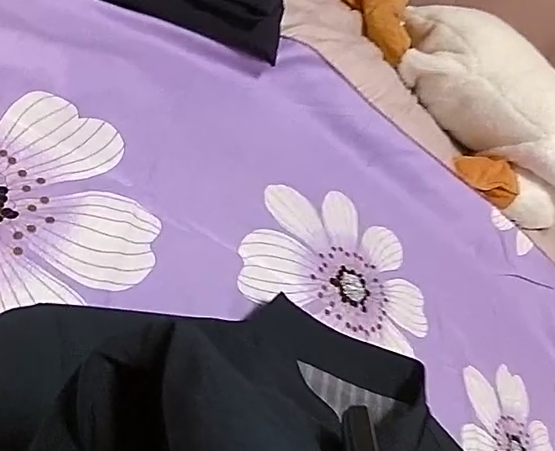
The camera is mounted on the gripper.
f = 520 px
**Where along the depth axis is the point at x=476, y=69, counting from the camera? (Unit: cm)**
It's about 73.5 cm away.

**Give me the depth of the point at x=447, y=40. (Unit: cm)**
Around 74.3 cm.

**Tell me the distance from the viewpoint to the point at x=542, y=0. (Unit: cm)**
115.8 cm or so.

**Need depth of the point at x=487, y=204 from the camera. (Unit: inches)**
Close to 29.0 in.

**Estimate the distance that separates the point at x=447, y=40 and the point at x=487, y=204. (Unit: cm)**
Around 26.5 cm, point to point.

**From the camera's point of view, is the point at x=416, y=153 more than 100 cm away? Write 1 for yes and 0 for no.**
0

